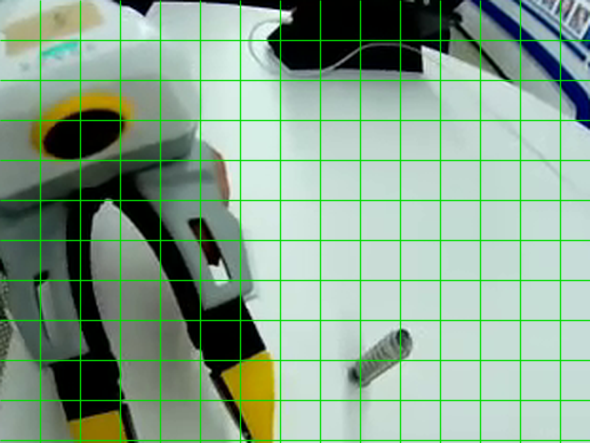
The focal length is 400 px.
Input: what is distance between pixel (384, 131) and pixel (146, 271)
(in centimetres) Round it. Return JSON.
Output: {"estimate_cm": 28}
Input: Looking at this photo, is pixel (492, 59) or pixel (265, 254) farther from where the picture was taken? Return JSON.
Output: {"estimate": "pixel (492, 59)"}
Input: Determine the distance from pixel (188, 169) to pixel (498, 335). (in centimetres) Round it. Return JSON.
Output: {"estimate_cm": 27}
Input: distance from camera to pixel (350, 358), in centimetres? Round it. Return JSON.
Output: {"estimate_cm": 24}
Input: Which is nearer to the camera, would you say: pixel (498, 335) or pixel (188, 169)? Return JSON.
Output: {"estimate": "pixel (188, 169)"}
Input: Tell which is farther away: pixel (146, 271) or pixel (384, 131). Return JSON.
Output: {"estimate": "pixel (384, 131)"}
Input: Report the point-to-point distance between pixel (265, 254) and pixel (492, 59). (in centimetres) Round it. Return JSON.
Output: {"estimate_cm": 355}
